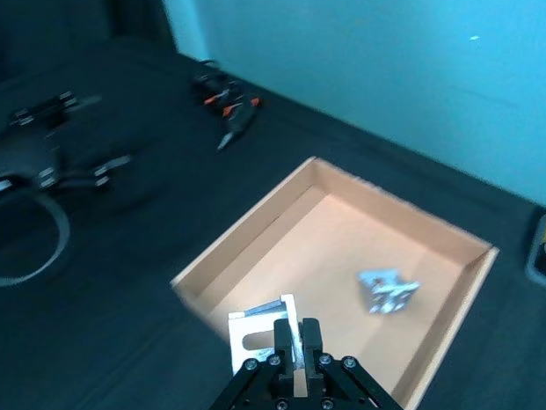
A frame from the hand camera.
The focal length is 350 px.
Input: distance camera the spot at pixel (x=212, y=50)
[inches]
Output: Roughly 41.0 in.
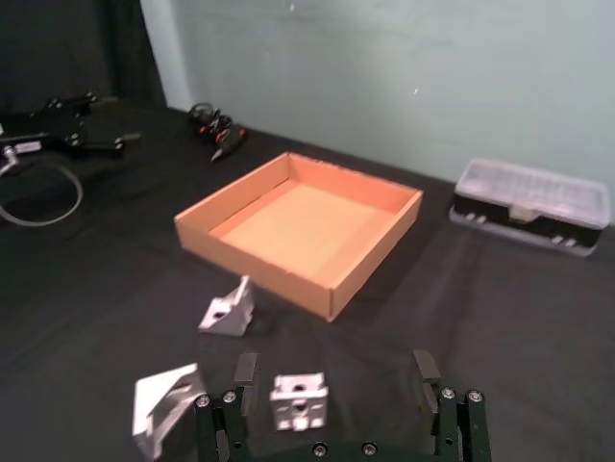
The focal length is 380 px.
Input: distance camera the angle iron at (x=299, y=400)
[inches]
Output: Roughly 9.3 in.
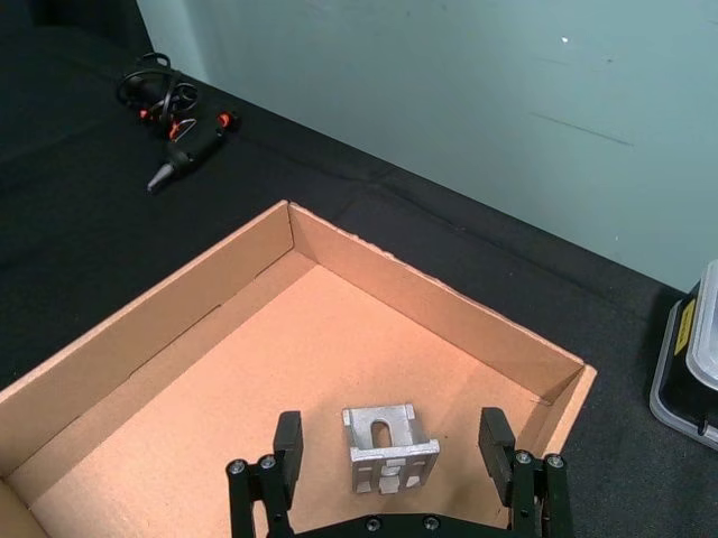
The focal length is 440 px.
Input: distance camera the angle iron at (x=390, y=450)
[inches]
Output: Roughly 6.8 in.
